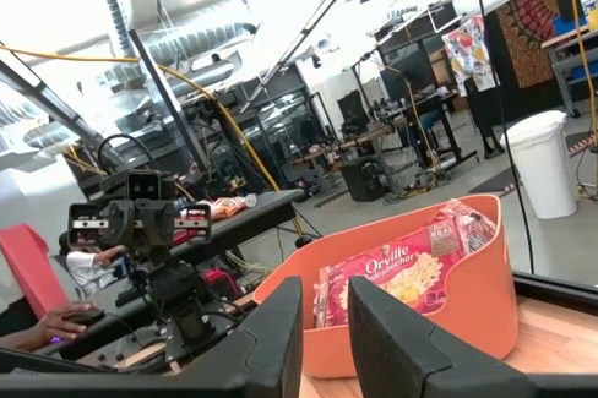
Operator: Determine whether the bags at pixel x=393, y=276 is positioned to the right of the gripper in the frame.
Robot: yep
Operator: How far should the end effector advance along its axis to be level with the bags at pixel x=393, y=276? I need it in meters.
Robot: 0.286 m
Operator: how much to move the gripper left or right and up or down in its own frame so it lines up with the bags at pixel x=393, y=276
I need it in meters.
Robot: 0.098 m right, then 0.150 m down
